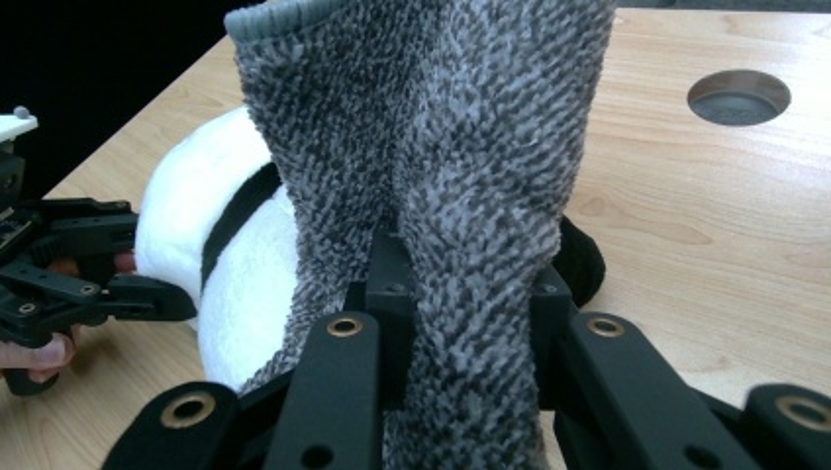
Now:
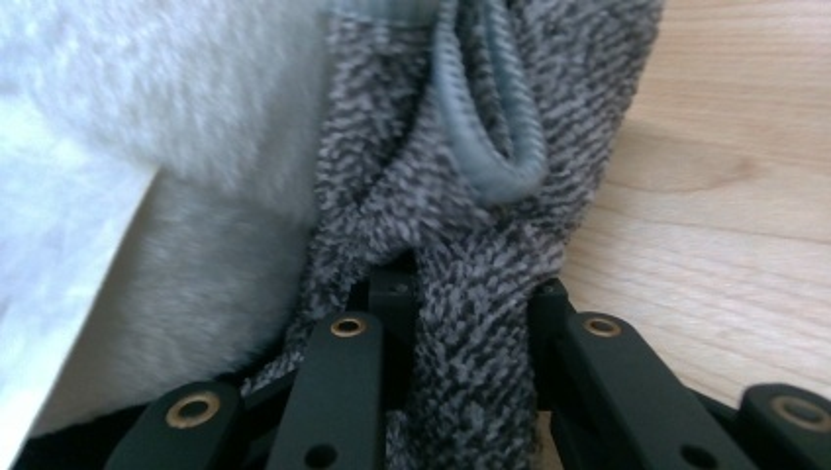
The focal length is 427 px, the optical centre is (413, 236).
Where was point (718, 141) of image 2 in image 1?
[708, 343]
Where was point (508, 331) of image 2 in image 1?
moved
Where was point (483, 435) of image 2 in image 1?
moved
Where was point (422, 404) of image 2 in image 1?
moved
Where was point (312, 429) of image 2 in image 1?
on the gripper
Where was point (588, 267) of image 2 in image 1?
hidden
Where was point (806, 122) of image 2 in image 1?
[757, 341]
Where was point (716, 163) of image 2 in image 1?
[707, 356]
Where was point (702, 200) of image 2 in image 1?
[699, 378]
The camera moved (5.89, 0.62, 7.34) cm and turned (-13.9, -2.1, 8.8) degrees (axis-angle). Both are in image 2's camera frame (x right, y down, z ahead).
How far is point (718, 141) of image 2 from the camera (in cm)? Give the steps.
In image 1: (708, 343)
Lens distortion: small
Without the rotation = (708, 343) rotated by (13.9, 2.1, -8.8) degrees = (731, 192)
Parallax in y = 192 − 141 = 51 px
Pixels from centre = 192 − 236 = -44 px
Depth = (focal length × move down − pixels from centre × move ahead) / parallax = (427 × 0.62 − (-44) × 7.34) / 51 = (264.74 − (-322.96)) / 51 = 587.7 / 51 = 11.5 cm
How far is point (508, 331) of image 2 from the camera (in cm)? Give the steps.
In image 1: it moved, so can't triangulate
Depth ≈ 7.4 cm
